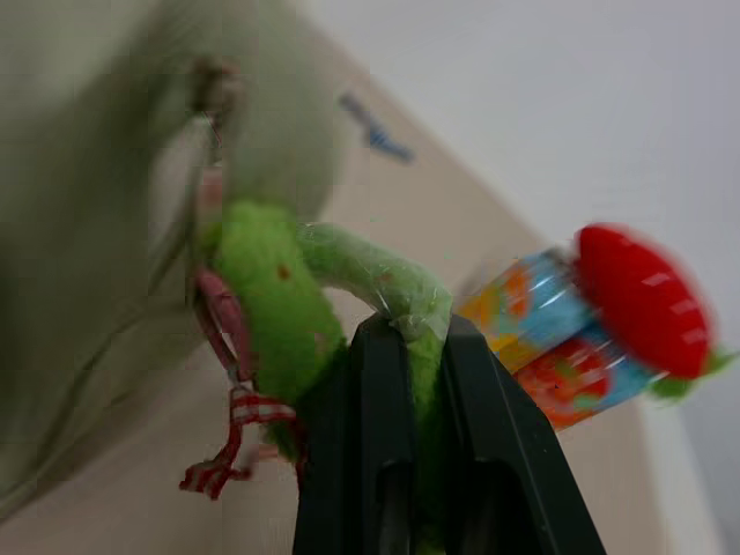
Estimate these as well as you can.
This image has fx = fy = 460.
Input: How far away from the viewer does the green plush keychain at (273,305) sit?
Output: It's 3.3 inches away.
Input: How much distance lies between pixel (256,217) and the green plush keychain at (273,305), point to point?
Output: About 0.7 inches apart.
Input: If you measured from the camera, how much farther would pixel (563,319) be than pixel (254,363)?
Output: Depth difference is 8.2 inches.
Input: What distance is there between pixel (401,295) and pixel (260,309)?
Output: Estimated: 1.0 inches.
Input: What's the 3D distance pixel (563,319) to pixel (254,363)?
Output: Just about 10.1 inches.
